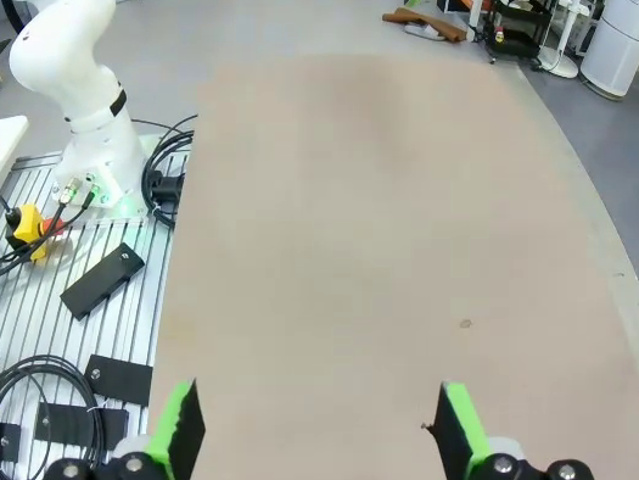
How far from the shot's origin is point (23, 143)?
206.1 centimetres

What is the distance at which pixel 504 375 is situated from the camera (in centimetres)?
43.8

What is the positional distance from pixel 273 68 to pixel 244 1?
2.851 m

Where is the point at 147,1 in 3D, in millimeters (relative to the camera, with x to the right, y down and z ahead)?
(-1476, -2138, 3235)

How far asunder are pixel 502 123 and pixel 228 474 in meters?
0.693

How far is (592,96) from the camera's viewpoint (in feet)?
8.194

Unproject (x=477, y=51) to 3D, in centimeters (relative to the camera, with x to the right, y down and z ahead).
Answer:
(110.2, -131.0, 268.6)

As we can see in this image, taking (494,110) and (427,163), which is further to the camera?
(494,110)

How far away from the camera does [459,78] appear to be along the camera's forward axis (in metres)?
0.803

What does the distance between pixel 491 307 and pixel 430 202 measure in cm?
17.3

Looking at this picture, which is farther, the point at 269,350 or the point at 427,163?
the point at 427,163

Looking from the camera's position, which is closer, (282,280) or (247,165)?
(282,280)

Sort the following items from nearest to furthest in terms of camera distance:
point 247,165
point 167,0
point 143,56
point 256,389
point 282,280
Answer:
point 256,389
point 282,280
point 247,165
point 143,56
point 167,0

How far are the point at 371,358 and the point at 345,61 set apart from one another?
2.005 feet

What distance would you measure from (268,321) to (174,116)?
1957 millimetres

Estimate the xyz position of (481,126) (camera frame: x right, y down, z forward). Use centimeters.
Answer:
(28.2, -20.0, 70.6)

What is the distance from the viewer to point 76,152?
2.292ft

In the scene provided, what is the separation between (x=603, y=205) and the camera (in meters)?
1.865

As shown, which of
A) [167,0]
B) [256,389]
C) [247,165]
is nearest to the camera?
[256,389]

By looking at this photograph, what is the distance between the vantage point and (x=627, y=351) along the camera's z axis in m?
0.453

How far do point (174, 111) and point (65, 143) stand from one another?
635 mm

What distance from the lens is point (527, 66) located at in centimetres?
263.8

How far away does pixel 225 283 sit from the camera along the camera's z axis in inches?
19.88
